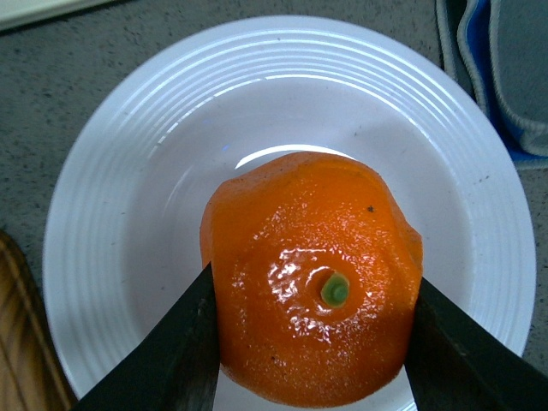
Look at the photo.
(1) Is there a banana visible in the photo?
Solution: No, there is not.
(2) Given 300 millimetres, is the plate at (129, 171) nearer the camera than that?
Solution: yes
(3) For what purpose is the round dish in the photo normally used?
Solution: Serving or holding food.
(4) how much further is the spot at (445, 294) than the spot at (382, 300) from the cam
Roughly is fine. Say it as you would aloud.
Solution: eighty-three millimetres
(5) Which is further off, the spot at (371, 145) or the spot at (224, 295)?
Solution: the spot at (371, 145)
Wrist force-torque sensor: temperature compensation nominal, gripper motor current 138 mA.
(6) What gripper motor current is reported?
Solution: 138 mA
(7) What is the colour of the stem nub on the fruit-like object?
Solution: The stem nub is green.
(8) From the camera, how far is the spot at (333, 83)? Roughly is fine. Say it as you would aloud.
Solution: one hundred seventy millimetres
